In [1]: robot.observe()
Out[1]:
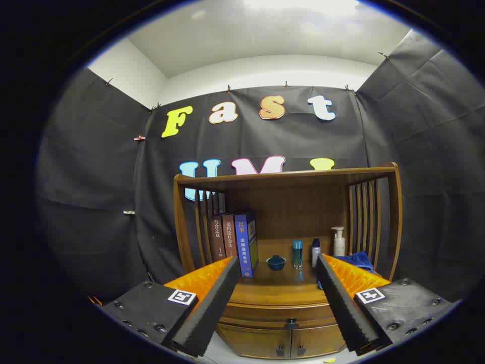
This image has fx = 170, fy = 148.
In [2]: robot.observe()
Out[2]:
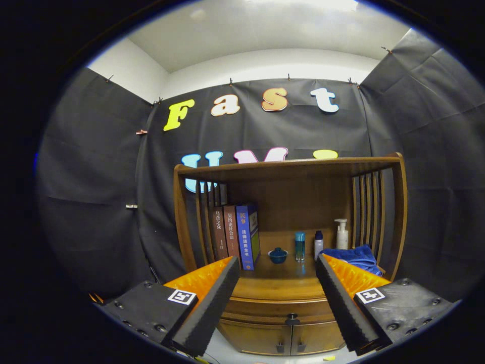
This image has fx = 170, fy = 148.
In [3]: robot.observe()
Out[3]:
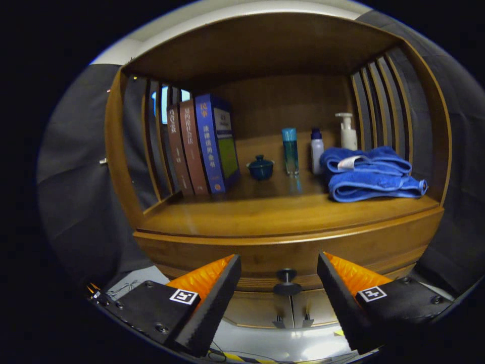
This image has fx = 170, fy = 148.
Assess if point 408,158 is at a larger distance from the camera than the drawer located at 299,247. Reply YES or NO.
YES

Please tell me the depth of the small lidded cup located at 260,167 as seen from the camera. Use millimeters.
401 mm

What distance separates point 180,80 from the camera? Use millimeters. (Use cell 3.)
360 mm

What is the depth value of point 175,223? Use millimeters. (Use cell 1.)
375 mm

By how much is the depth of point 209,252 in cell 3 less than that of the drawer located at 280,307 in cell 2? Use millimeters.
85 mm

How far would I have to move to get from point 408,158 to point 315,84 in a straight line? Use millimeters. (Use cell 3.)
382 mm

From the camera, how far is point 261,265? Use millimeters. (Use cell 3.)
184 mm

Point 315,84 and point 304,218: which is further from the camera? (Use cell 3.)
point 315,84

